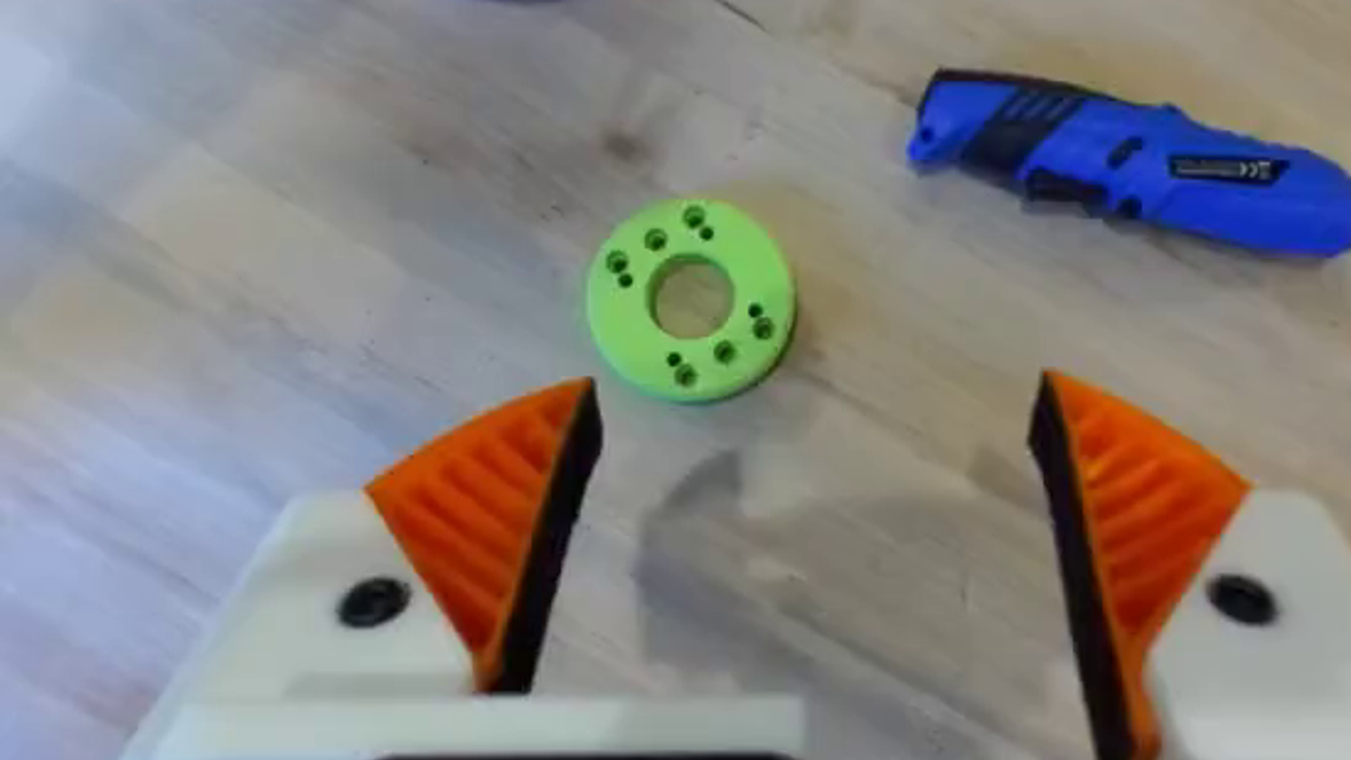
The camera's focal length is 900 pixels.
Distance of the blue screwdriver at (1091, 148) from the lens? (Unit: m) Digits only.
0.380
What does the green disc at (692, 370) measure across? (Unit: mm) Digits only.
86
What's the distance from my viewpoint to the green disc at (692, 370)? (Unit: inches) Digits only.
15.1
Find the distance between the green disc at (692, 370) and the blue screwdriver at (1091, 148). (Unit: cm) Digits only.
19.3
